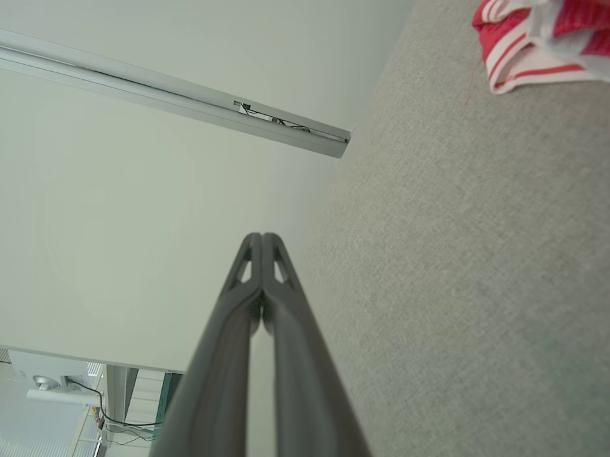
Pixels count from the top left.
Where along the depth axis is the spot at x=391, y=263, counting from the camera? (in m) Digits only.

0.247

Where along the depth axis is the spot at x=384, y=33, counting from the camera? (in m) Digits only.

0.597

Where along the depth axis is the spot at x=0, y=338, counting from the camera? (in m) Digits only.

0.933

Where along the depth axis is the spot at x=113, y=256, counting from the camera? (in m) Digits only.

0.803

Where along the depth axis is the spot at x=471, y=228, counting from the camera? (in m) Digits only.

0.189

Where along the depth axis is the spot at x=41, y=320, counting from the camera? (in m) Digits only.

0.908

